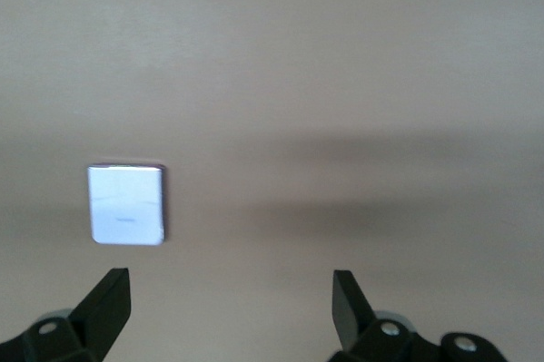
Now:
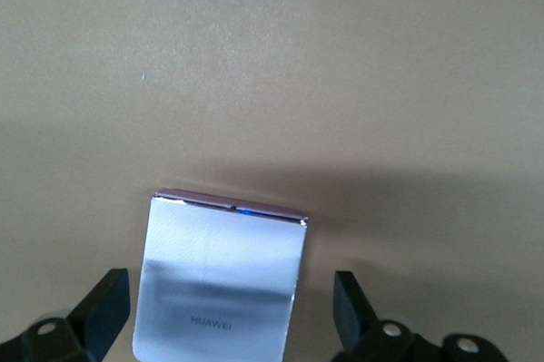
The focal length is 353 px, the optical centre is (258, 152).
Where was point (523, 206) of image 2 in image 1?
[256, 148]
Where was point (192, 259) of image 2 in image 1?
[112, 193]
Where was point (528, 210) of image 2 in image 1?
[258, 150]
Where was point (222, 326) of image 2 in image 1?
[131, 221]
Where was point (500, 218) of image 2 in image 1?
[247, 155]
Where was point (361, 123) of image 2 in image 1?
[177, 121]
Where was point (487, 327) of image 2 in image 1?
[251, 205]
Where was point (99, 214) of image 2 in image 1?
[67, 180]
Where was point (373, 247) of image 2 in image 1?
[195, 176]
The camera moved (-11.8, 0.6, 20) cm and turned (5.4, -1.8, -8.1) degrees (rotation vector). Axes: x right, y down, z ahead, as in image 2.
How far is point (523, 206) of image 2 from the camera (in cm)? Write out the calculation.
Same point in image 1: (256, 148)
Lens distortion: small
Corrected for the turn = (256, 148) rotated by (-5.4, 1.8, 8.1) degrees = (265, 182)
Shift in x = 265 − 523 = -258 px
Pixels from centre = 265 − 258 = 7 px
Depth = (focal length × move right − pixels from centre × move ahead) ÷ shift = (353 × (-11.8) − 7 × 20) ÷ (-258) = (-4165.4 − 140) ÷ (-258) = -4305.4 ÷ (-258) = 16.7 cm
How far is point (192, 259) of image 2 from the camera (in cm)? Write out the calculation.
Same point in image 1: (112, 193)
Lens distortion: small
Corrected for the turn = (112, 193) rotated by (-5.4, 1.8, 8.1) degrees = (116, 206)
Shift in x = 116 − 192 = -76 px
Pixels from centre = 116 − 258 = -142 px
Depth = (focal length × move right − pixels from centre × move ahead) ÷ shift = (353 × (-11.8) − (-142) × 20) ÷ (-76) = (-4165.4 − (-2840)) ÷ (-76) = -1325.4 ÷ (-76) = 17.4 cm
